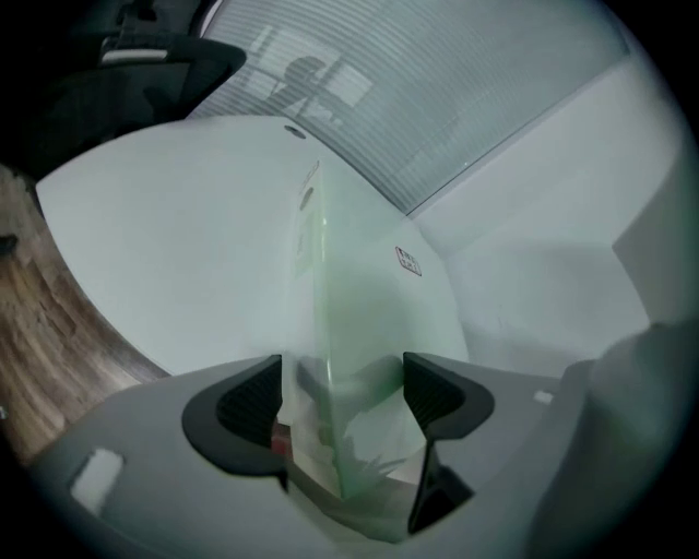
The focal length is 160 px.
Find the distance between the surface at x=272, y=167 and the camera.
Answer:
0.232 m
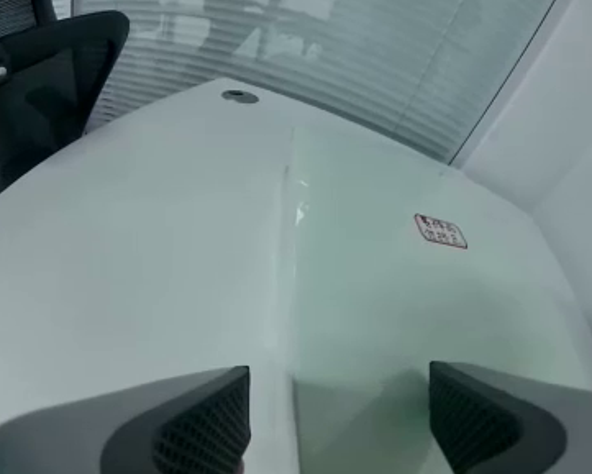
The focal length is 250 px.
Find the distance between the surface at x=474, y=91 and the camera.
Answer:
0.391 m
